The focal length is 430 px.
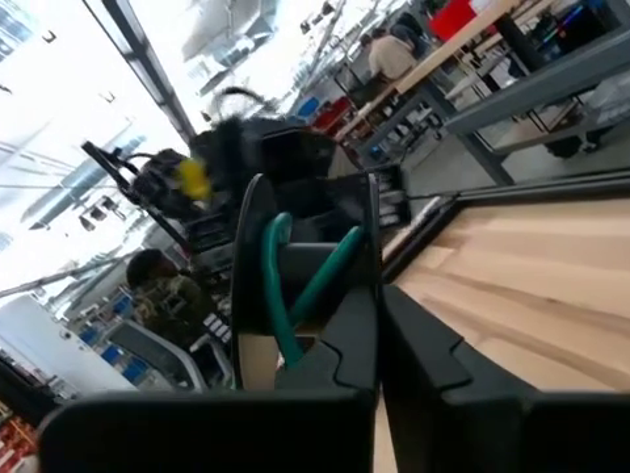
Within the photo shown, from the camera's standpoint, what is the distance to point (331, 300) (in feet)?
0.40

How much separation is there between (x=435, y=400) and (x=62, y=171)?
5.19m

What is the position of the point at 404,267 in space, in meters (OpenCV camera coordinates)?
(0.161, 0.055, 0.752)

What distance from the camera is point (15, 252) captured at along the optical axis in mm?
4433

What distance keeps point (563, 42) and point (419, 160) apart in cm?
251.6

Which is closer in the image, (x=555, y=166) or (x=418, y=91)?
(x=418, y=91)

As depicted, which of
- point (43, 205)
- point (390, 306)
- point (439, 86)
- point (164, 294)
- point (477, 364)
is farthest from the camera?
point (43, 205)

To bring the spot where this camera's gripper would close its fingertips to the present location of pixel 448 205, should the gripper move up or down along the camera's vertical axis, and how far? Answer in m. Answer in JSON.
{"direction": "up", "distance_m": 0.075}

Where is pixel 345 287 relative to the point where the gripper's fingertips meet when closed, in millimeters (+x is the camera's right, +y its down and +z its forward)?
(-7, -3, 13)

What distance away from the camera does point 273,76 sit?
4934 millimetres

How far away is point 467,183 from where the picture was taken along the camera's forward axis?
342.8 cm

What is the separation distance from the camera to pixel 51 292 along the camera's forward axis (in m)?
4.57

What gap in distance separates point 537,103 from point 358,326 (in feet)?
5.71

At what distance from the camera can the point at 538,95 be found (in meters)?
1.49

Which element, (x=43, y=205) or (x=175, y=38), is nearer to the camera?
(x=175, y=38)

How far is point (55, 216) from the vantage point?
4.55m

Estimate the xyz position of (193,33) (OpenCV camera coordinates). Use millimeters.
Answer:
(-1206, -2026, 4280)

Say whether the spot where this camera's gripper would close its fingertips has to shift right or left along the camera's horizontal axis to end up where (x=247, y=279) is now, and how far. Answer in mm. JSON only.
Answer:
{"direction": "left", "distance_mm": 35}

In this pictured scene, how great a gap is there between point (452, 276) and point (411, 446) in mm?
549

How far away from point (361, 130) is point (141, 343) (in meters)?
3.86

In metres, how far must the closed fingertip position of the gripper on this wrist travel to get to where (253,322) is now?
0.04

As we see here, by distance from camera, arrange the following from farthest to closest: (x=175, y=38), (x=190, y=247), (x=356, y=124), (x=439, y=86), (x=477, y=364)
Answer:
(x=356, y=124), (x=175, y=38), (x=439, y=86), (x=190, y=247), (x=477, y=364)

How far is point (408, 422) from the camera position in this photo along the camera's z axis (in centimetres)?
7.4

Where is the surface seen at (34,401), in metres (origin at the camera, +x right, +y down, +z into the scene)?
(-0.422, 0.249, 0.662)

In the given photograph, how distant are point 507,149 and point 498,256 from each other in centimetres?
170.6

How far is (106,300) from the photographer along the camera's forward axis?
183.65 inches

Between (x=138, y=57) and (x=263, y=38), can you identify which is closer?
(x=138, y=57)
